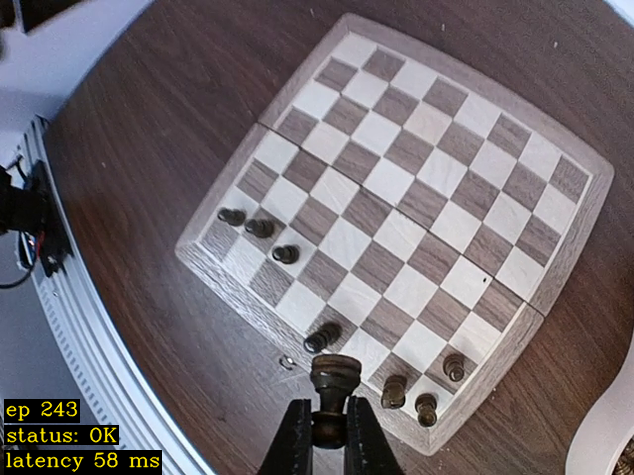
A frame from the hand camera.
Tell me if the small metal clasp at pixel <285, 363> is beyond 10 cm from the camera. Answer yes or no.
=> yes
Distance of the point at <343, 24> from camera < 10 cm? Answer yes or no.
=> no
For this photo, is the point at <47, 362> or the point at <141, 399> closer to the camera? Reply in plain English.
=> In the comparison between the point at <47, 362> and the point at <141, 399>, the closer to the camera is the point at <141, 399>.
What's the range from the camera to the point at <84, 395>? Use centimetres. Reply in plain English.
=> The depth of the point at <84, 395> is 33.6 cm.
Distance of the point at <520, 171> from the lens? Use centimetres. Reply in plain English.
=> The point at <520, 171> lies at roughly 22.8 cm from the camera.
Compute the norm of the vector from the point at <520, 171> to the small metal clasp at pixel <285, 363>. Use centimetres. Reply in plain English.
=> distance from the point at <520, 171> to the small metal clasp at pixel <285, 363> is roughly 25.2 cm
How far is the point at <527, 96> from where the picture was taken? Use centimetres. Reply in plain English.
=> Seen from the camera, the point at <527, 96> lies at a depth of 25.4 cm.
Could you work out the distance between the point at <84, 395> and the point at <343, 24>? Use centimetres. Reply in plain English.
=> The vector from the point at <84, 395> to the point at <343, 24> has a length of 53.9 cm.
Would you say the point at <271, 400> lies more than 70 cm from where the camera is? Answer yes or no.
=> no
